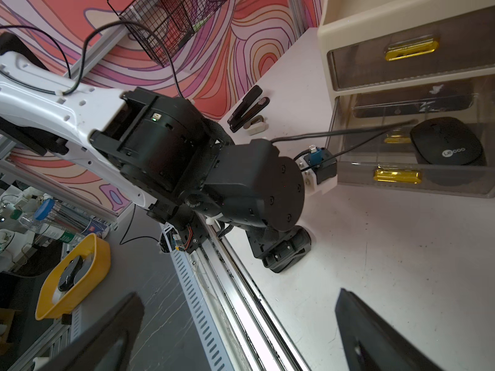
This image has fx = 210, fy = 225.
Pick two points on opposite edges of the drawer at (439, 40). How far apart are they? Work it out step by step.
Physical size ≈ 6.3 cm
Opposite edges: (434, 22), (448, 72)
Size in pixels = sqrt((448 - 434)^2 + (72 - 22)^2) = 52 px
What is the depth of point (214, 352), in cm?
38.8
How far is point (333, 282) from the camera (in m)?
0.356
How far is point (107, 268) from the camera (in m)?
0.652
